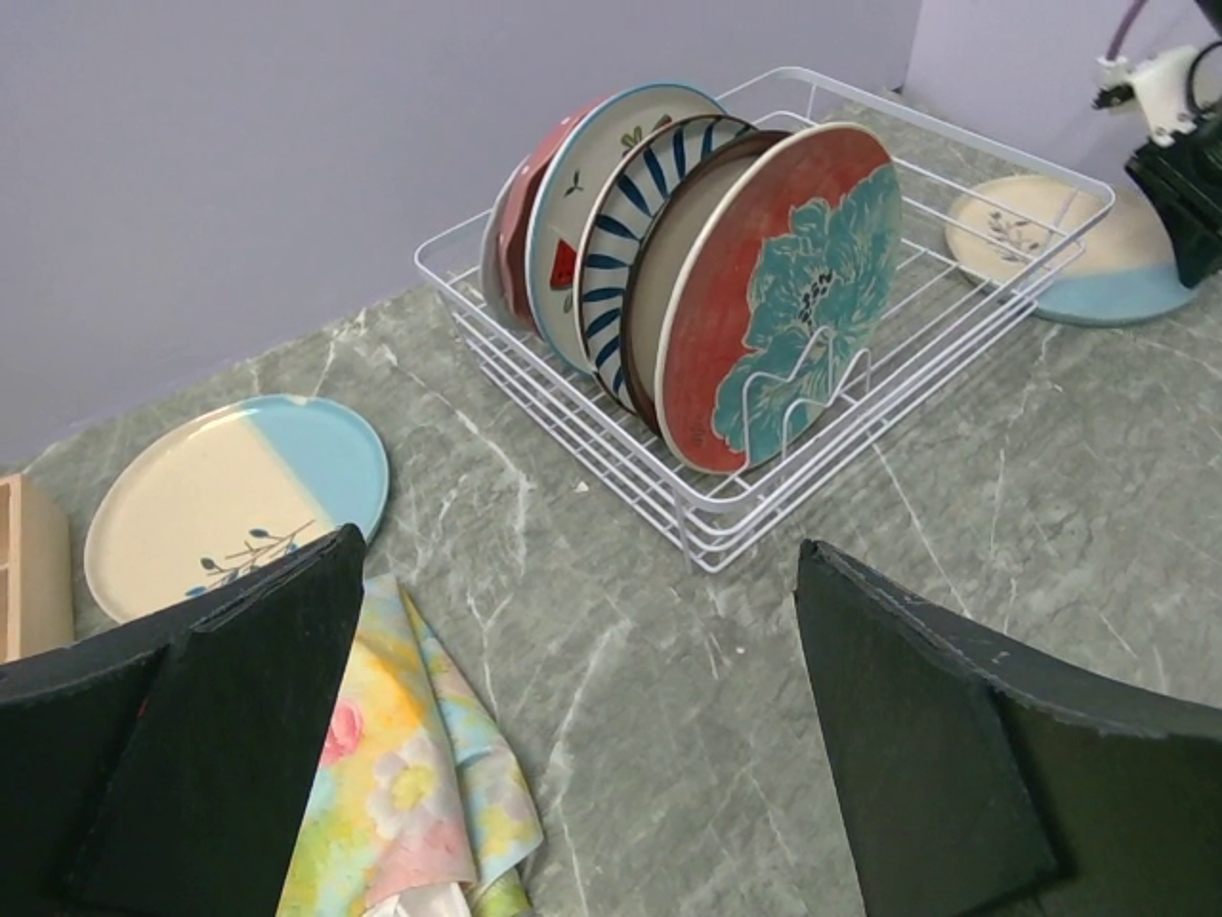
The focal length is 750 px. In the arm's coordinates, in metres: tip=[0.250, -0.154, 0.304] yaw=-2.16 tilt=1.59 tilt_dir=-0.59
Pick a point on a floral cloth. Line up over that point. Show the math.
Floral cloth: at (422, 803)
Where the gripper would land: (632, 881)
Offset right in the image ≈ -0.099 m
Offset up in the image ≈ 0.024 m
Image right, in the arm's axes = (cos(yaw), sin(yaw)) = (cos(-2.16), sin(-2.16)) = (-0.556, -0.831)
Image up, in the arm's axes = (-sin(yaw), cos(yaw)) = (0.831, -0.556)
Move = offset right × image right + offset up × image up = -0.099 × (-0.556, -0.831) + 0.024 × (0.831, -0.556) = (0.075, 0.069) m
New position = tip + move = (0.250, -0.154) + (0.075, 0.069) = (0.325, -0.085) m
Length of the move = √(0.075² + 0.069²) = 0.102 m
Lined up before the move (within 0.02 m)? 0.102 ≥ 0.02, so no
